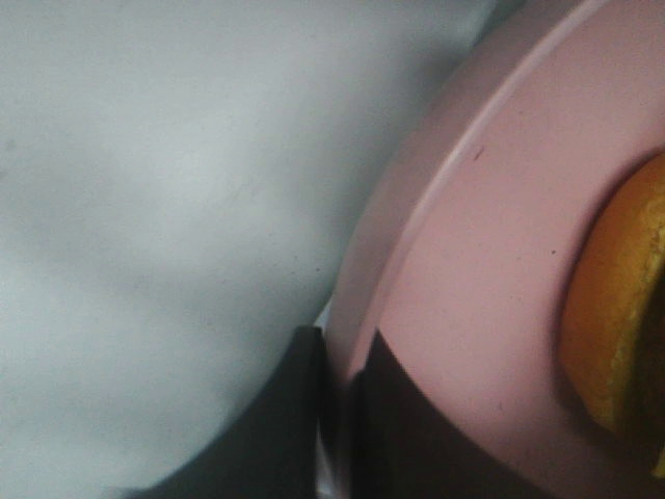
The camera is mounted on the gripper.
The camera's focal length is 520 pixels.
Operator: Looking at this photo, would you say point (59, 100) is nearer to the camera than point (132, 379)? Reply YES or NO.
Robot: YES
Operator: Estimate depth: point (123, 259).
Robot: 19.7cm
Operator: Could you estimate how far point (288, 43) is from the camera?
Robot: 19.9cm
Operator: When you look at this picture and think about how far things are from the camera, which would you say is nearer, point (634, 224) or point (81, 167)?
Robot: point (634, 224)
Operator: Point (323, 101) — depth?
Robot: 21.4cm
